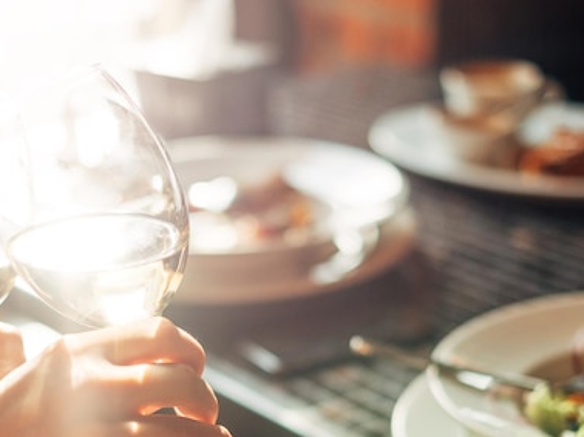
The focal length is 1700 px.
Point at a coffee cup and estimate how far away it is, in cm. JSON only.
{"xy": [496, 88], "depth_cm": 134.9}
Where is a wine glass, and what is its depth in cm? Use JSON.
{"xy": [110, 252], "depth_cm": 69.8}
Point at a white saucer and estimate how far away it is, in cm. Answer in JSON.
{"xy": [442, 165], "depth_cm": 124.9}
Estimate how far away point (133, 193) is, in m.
0.713
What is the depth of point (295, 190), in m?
1.178
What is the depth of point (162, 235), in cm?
70.5
